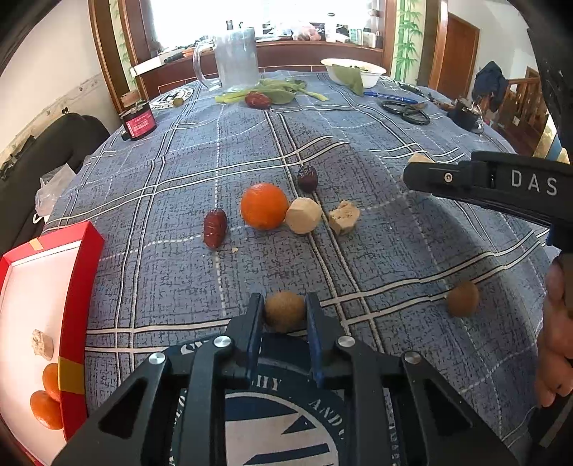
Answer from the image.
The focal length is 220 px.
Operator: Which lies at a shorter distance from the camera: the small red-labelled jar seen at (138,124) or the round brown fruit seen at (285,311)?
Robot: Pretty sure it's the round brown fruit.
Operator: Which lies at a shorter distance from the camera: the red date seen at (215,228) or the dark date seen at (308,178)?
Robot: Pretty sure it's the red date.
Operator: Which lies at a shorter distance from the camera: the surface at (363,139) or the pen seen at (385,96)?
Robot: Pretty sure it's the surface at (363,139).
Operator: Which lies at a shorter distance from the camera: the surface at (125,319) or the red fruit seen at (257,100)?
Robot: Pretty sure it's the surface at (125,319).
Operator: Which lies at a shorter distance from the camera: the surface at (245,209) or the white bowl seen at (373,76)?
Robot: Pretty sure it's the surface at (245,209).
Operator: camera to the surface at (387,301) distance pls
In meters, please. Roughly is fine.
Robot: That's 0.12 meters.
